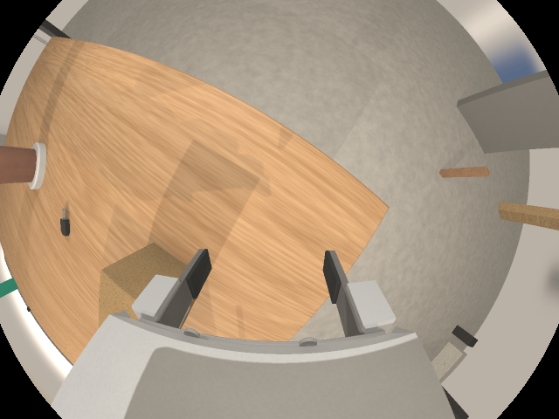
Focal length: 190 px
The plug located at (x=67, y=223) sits 0.149m from the camera.
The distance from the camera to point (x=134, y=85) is 0.147m.
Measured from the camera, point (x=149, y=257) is 0.143m away.
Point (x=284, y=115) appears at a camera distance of 0.892m.
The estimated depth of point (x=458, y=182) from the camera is 1.028m.
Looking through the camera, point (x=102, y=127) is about 0.148m away.
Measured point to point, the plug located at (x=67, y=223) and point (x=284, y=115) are 0.961m apart.
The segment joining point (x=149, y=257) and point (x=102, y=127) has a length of 0.183m.
